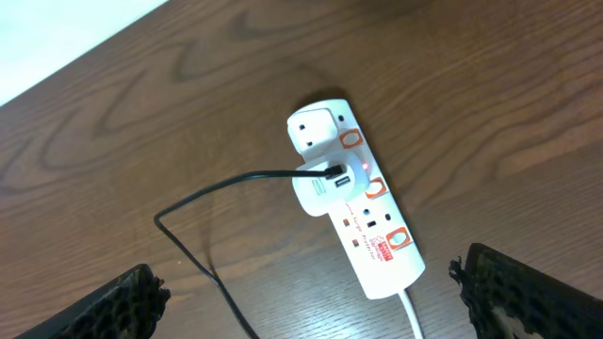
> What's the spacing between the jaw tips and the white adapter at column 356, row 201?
Around 219 mm.
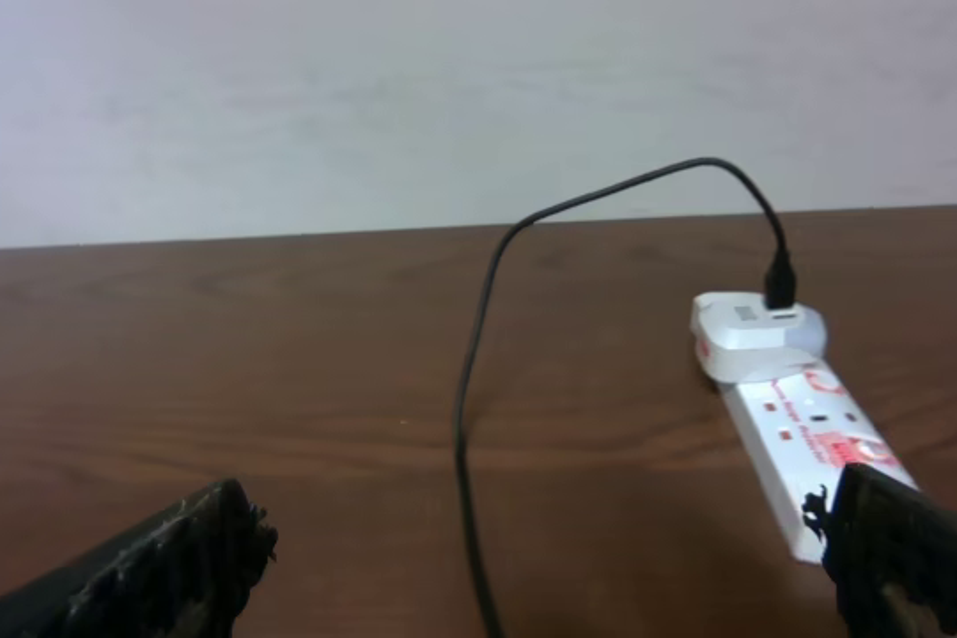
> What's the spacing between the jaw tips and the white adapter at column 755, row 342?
Around 263 mm.
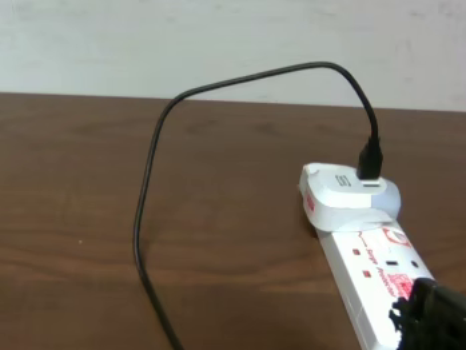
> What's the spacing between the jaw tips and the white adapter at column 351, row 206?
Around 266 mm.
